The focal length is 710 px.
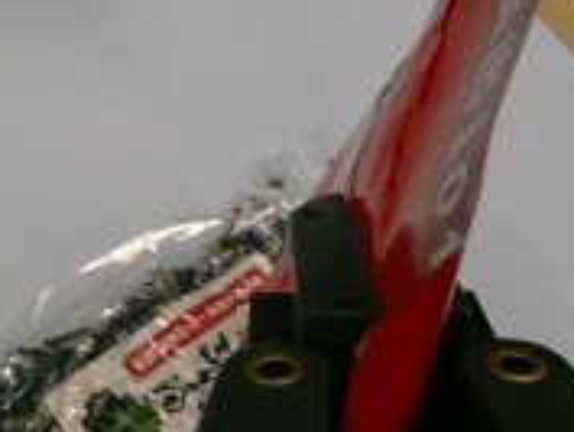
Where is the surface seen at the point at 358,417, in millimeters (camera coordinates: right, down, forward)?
(8, 21, 75)

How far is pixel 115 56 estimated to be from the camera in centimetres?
40.7

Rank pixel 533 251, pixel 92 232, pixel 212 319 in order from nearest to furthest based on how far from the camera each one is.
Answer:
pixel 212 319 < pixel 92 232 < pixel 533 251

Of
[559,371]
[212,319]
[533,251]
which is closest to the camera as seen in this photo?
[559,371]

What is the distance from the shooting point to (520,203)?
15.98 inches

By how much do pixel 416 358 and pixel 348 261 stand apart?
2.0 cm

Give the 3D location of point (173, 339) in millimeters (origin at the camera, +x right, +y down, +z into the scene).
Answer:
(-51, 55, 317)

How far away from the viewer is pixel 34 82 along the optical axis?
15.34 inches

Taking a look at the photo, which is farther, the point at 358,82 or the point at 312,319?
the point at 358,82

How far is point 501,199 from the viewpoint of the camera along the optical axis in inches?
15.92

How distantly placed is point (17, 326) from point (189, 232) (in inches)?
3.61

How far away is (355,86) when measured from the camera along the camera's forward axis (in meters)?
0.427

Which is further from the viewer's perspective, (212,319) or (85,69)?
(85,69)

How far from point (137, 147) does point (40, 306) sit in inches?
3.92

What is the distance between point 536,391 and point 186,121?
344mm

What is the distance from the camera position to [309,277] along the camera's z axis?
87mm

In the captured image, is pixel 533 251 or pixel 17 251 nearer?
pixel 17 251

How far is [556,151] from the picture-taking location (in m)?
0.429

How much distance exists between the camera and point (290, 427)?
0.063 m

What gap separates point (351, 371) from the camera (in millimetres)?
78

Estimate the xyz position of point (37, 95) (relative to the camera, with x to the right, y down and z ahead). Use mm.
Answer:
(-137, -66, 385)

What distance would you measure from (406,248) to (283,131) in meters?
0.326
